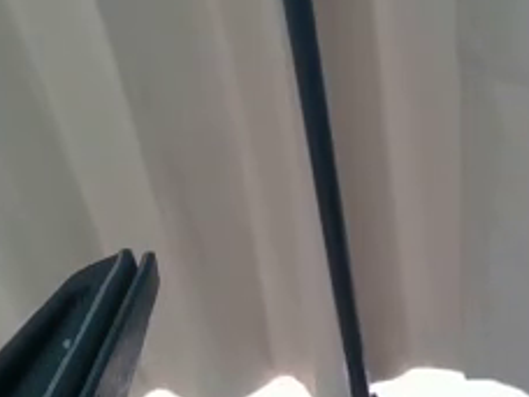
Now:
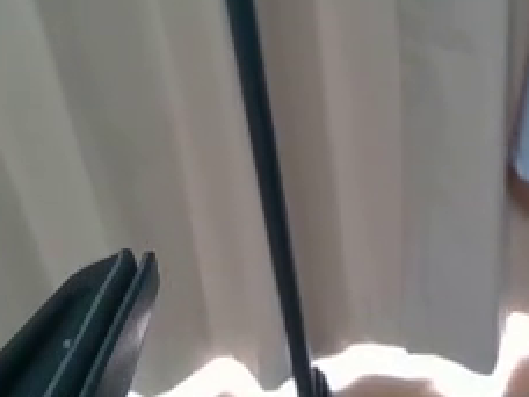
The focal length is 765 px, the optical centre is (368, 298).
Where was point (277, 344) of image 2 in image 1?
[335, 365]
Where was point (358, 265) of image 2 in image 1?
[417, 293]
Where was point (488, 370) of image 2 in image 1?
out of view
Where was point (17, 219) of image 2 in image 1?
[89, 248]
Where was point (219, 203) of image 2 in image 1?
[281, 232]
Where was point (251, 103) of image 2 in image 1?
[316, 139]
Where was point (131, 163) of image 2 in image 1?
[197, 195]
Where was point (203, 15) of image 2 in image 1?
[268, 53]
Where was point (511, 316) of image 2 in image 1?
out of view
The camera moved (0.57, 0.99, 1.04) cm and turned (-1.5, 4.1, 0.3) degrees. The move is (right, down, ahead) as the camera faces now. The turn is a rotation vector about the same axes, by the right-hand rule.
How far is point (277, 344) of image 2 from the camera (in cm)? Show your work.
Match in image 1: (335, 365)
Lens distortion: small
Corrected for the turn = (335, 365) rotated by (1.5, -4.1, -0.3) degrees = (280, 345)
Parallax in x = 280 - 277 = 3 px, too small to triangulate
Depth ~ 103.5 cm
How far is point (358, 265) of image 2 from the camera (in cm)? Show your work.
Match in image 1: (417, 293)
Lens distortion: small
Corrected for the turn = (417, 293) rotated by (1.5, -4.1, -0.3) degrees = (362, 273)
Parallax in y = 273 - 265 = 8 px, too small to triangulate
Depth ~ 102.8 cm
